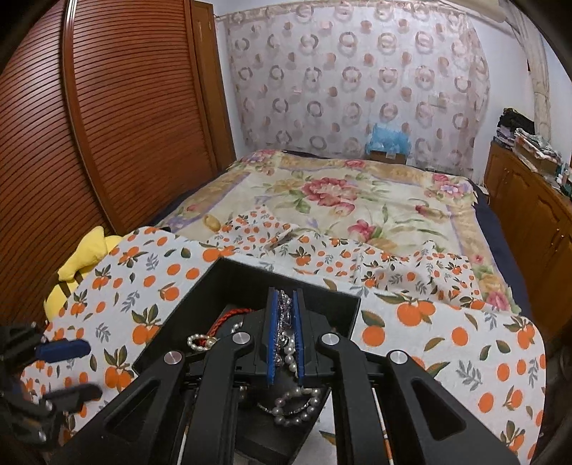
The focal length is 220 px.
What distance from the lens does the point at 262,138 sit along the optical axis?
6.620 feet

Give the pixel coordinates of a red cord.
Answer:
(216,325)

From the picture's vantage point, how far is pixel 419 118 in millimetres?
1349

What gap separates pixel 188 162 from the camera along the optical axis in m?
1.038

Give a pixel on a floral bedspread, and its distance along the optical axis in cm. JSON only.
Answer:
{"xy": [340, 200], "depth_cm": 89.7}

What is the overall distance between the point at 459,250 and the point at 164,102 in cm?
137.6

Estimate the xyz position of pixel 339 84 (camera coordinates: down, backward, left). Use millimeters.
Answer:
(-1291, -1446, -448)

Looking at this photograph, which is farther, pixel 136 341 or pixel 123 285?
pixel 123 285

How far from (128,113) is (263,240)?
2.576ft

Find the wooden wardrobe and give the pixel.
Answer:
[107,125]

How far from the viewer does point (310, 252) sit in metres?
0.641

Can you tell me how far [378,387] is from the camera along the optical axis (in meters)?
0.064

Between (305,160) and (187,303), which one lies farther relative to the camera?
(305,160)

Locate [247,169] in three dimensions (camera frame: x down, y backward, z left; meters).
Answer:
(-0.403, -1.172, 0.210)

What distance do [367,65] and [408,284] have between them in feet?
5.728

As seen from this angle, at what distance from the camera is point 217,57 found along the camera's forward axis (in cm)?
144.1

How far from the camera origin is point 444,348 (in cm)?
14.7

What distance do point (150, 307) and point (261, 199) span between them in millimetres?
784

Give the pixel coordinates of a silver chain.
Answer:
(284, 314)

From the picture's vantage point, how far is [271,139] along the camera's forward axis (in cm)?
199.2

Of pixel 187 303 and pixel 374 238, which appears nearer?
pixel 187 303
